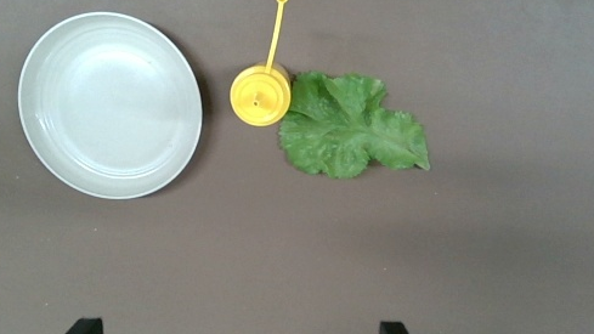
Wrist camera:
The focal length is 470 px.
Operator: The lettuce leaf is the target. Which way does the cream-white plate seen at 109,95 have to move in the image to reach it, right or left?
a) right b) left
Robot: a
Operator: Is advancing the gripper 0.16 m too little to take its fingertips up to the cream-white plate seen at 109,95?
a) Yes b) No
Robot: a
